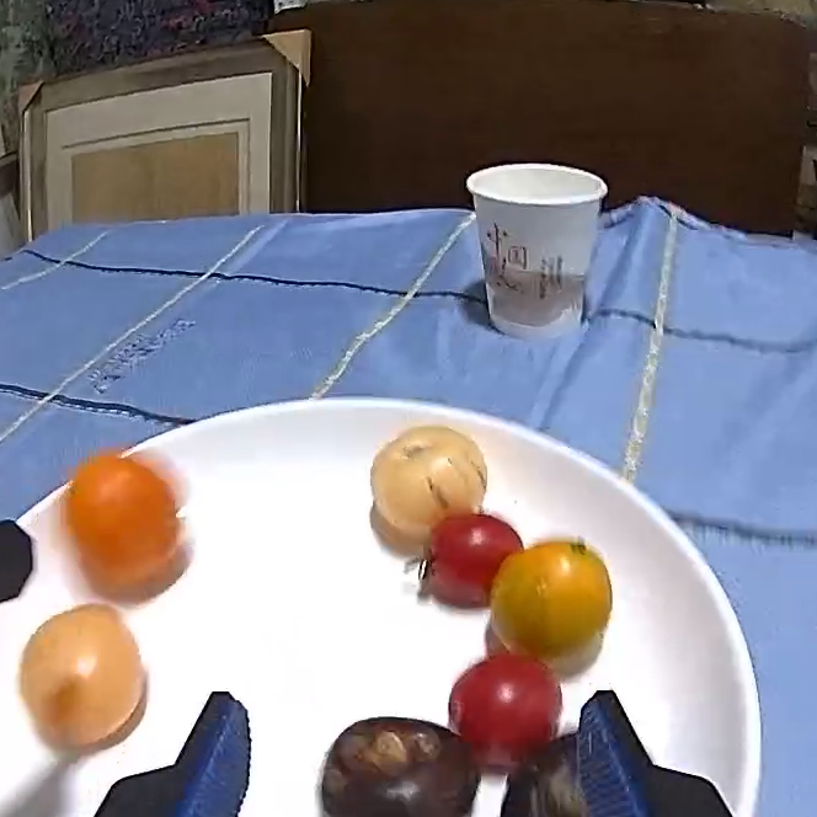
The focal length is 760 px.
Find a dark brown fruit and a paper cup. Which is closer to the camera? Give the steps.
Dark brown fruit: at (401, 781), depth ≈ 17.7 cm
Paper cup: at (532, 209), depth ≈ 34.9 cm
Comparison: 17.7 < 34.9
Answer: dark brown fruit
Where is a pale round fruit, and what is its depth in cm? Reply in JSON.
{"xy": [80, 676], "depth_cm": 20.4}
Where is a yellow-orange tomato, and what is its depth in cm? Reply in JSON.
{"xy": [121, 508], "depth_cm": 24.1}
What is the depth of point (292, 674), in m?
0.236
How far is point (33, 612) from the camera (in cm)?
24.2
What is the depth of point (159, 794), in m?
0.089
